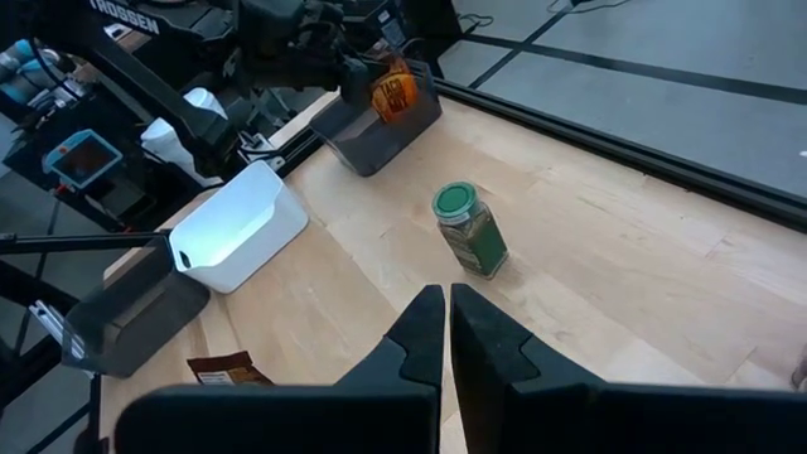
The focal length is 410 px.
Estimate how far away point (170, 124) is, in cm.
63.9
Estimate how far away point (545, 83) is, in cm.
200.4
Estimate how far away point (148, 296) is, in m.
0.69
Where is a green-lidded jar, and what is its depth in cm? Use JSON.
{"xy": [467, 221], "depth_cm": 37.8}
